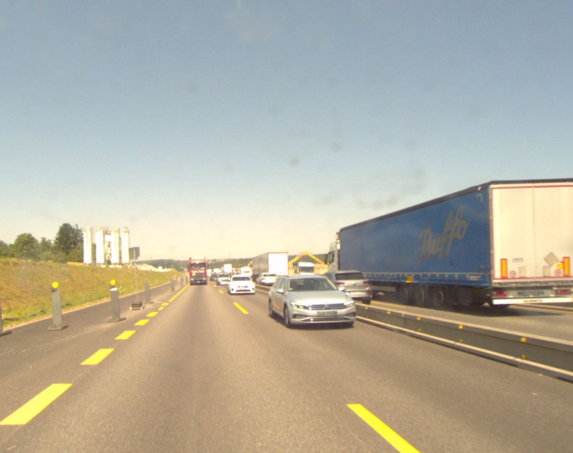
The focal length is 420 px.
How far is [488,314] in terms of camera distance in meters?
15.8

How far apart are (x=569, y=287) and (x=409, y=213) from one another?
6418 mm

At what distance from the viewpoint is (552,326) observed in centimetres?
1282

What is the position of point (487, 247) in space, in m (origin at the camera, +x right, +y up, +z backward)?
(5.64, -0.71, -14.01)

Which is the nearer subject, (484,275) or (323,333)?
(323,333)

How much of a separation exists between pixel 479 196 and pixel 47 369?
1291 cm

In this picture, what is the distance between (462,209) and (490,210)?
4.46 feet

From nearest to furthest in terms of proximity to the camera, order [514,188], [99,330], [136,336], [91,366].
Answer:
[91,366] < [136,336] < [99,330] < [514,188]

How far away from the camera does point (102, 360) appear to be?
7.60 m

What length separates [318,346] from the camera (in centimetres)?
940

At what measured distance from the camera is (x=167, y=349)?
29.7 feet

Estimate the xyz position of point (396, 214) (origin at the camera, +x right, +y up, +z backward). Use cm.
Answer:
(442, 39, -2000)

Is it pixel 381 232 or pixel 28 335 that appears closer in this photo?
pixel 28 335

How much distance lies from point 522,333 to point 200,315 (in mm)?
10351

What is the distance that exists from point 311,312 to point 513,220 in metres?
5.95

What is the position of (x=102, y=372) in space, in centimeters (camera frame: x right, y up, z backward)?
(-325, -254, -671)

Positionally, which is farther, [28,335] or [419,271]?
[419,271]

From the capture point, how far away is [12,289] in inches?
867

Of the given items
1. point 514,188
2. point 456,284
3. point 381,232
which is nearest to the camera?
point 514,188

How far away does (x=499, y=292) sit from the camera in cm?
1434

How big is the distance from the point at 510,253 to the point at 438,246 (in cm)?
342

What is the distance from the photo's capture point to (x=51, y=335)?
11156 mm

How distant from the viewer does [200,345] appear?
378 inches
